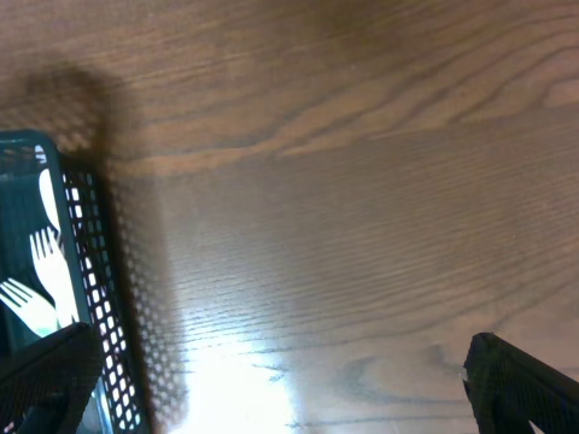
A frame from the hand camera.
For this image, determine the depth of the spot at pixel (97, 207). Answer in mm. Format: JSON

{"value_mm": 304}

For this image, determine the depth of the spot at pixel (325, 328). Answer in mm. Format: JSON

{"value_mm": 330}

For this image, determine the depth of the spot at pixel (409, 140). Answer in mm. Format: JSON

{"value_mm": 322}

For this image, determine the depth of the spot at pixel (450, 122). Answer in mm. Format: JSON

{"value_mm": 321}

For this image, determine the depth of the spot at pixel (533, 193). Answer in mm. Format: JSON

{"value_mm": 325}

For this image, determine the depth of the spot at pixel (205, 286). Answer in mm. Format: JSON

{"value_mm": 327}

